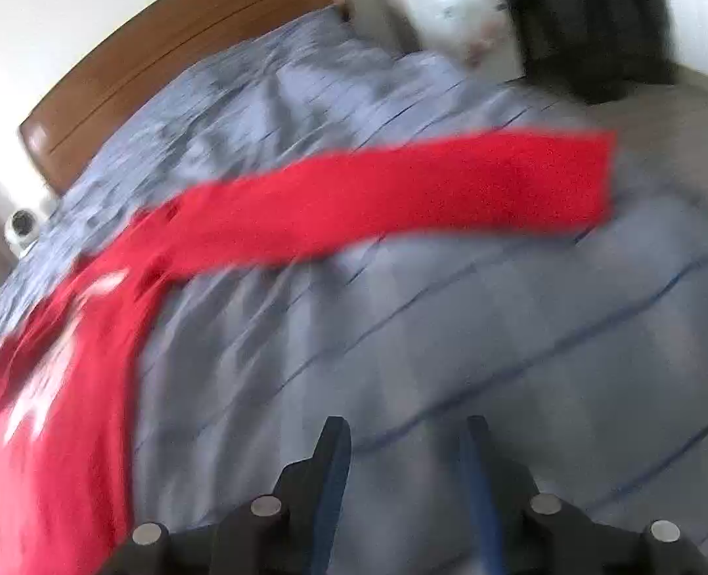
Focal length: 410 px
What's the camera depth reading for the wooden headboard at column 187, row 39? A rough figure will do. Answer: 151 centimetres
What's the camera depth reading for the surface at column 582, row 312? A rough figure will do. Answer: 13 centimetres
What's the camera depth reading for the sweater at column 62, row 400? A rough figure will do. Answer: 26 centimetres
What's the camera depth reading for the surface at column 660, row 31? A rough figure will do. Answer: 113 centimetres
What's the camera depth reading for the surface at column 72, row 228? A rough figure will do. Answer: 90 centimetres
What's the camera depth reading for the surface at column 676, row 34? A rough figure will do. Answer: 109 centimetres
